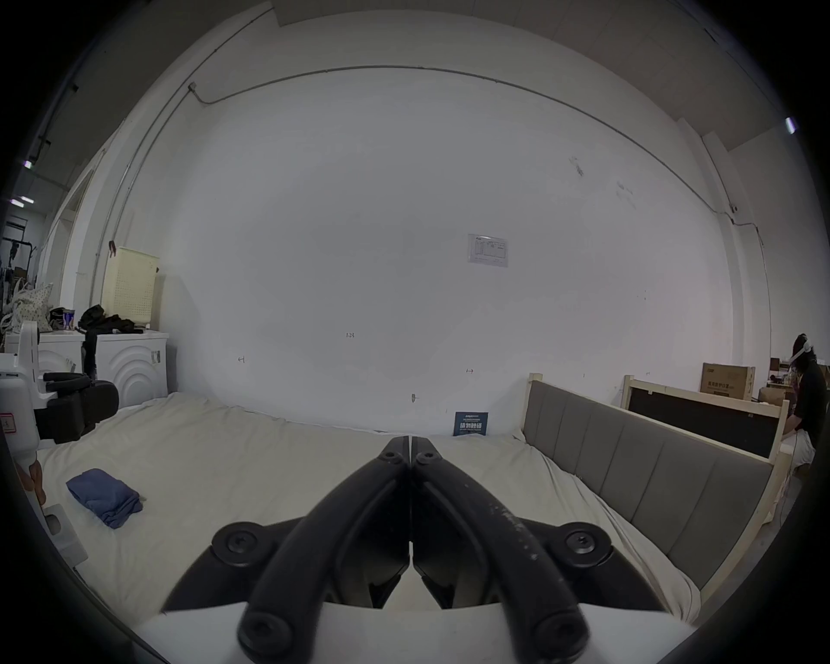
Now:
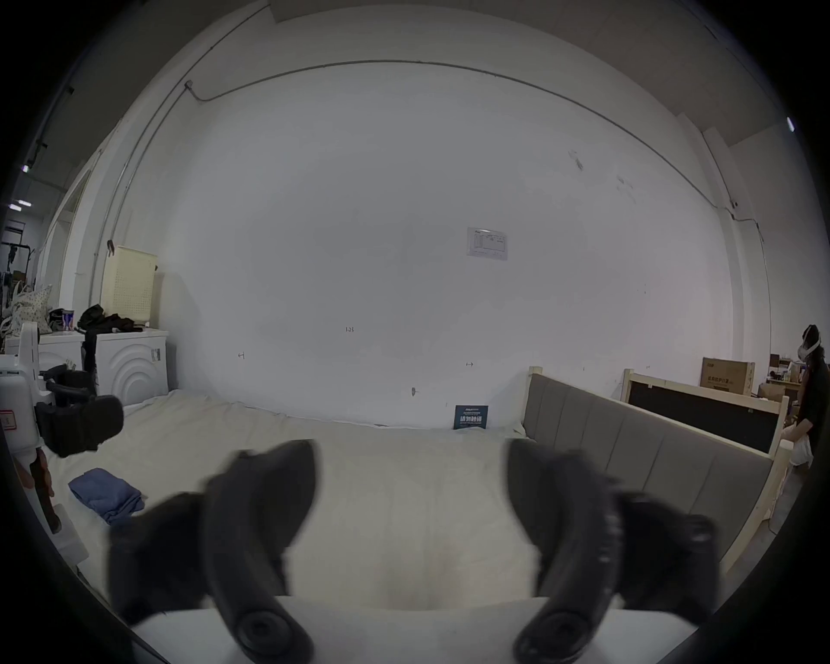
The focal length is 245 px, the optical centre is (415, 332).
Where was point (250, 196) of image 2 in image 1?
[252, 200]
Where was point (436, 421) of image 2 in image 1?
[436, 427]
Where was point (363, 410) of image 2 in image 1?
[362, 416]
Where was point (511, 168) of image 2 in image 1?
[512, 175]
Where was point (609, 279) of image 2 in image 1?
[609, 285]
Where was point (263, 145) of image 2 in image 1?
[265, 150]
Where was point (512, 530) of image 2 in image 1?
hidden
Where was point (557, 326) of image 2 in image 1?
[557, 333]
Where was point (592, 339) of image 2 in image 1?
[592, 345]
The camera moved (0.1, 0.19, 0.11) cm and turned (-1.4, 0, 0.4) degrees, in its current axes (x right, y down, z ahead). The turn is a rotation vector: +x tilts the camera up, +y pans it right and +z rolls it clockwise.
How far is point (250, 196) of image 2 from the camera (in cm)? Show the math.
In image 1: (252, 200)
Lens distortion: too large to triangulate
Depth ≈ 113.0 cm
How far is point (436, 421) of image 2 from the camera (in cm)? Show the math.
In image 1: (436, 427)
Lens distortion: small
Without the rotation = (436, 427) rotated by (1.4, 0, -0.4) degrees = (436, 420)
Shift in y = 420 − 421 = -1 px, too small to triangulate
Depth ≈ 119.9 cm
